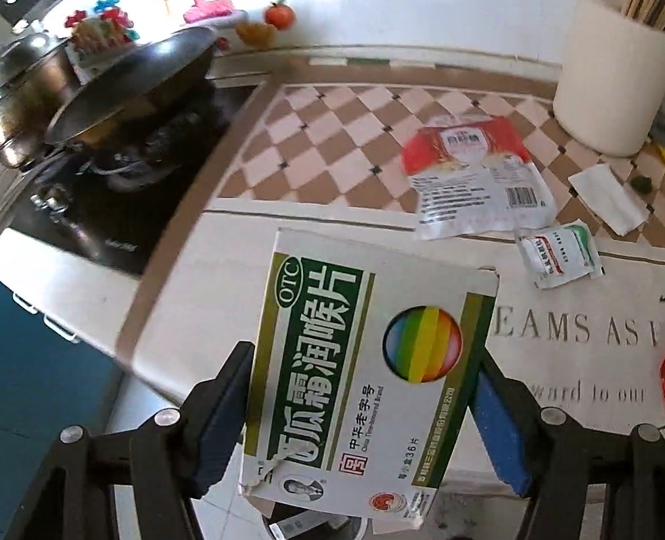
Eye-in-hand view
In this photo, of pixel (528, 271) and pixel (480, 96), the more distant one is pixel (480, 96).
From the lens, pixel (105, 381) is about 110.5 cm away.
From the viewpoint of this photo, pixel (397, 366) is 10.0 cm away.
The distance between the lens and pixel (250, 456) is 10.5 cm.
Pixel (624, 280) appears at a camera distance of 27.1 cm.
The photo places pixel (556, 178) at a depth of 35.3 cm.
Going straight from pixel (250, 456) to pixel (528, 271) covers 29.9 cm.
